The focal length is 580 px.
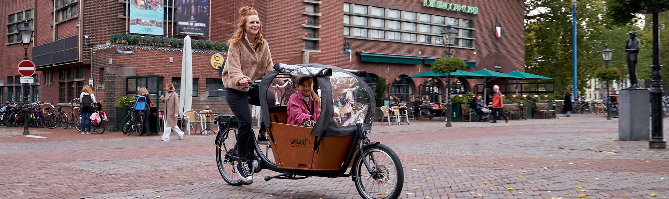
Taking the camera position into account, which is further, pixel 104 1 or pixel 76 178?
pixel 104 1

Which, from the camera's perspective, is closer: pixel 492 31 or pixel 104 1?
pixel 104 1

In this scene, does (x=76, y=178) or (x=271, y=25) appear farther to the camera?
(x=271, y=25)

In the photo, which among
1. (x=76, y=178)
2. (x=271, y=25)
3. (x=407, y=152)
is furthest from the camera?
(x=271, y=25)

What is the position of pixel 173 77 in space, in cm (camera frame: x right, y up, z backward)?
(-587, 81, -2117)

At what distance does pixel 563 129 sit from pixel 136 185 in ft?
48.0

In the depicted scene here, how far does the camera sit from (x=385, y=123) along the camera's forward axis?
2356 cm

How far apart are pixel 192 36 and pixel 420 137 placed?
461 inches

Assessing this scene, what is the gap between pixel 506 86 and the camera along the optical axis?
1331 inches

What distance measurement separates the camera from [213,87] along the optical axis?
22109 mm

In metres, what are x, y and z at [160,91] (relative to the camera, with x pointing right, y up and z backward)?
(-6.21, 0.29, -20.67)

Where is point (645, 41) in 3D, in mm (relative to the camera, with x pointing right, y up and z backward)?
(23069, 4330, -43000)

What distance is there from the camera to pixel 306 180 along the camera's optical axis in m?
7.01

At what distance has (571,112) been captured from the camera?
35.4 metres

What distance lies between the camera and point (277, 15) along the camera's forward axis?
24.0 m

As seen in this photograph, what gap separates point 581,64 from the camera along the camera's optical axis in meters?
40.2

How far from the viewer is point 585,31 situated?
39344mm

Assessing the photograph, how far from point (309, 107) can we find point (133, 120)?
12.9 meters

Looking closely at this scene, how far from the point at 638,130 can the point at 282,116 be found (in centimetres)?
886

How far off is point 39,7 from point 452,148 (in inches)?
898

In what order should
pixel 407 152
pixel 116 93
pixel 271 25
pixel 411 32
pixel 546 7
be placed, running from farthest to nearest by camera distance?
pixel 546 7 → pixel 411 32 → pixel 271 25 → pixel 116 93 → pixel 407 152

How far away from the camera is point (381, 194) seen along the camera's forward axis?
503 centimetres

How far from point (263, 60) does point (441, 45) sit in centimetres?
2587
